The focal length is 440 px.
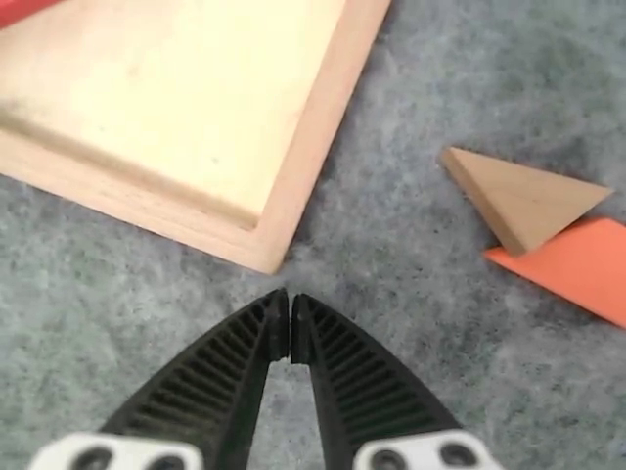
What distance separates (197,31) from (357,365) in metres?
0.094

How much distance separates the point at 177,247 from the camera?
5.09 inches

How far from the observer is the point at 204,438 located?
7.8 centimetres

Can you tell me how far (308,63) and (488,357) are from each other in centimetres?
10.3

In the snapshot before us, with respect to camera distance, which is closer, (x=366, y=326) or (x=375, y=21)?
(x=375, y=21)

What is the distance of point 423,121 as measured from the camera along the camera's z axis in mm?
126

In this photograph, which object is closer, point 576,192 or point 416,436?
point 416,436

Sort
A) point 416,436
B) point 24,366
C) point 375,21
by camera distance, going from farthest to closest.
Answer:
1. point 24,366
2. point 375,21
3. point 416,436

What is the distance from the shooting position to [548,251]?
126 millimetres

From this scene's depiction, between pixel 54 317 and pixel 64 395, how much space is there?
0.082 ft

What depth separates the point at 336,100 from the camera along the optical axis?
4.57 inches

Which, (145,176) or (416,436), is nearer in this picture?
(416,436)

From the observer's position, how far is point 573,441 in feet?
0.472

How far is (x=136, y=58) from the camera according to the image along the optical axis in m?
0.119

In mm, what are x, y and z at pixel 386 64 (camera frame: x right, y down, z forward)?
(21, -45, 122)

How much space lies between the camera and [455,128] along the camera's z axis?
12.6 centimetres

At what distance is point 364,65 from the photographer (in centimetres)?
12.2

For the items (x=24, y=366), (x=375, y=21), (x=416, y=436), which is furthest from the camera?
(x=24, y=366)

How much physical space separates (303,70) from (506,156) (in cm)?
6.2

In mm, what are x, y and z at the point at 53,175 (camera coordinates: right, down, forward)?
(-66, -14, 115)

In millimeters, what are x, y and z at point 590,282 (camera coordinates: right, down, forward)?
(81, 15, 128)

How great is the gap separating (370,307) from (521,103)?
0.073 meters

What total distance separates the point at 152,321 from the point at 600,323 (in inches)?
5.36
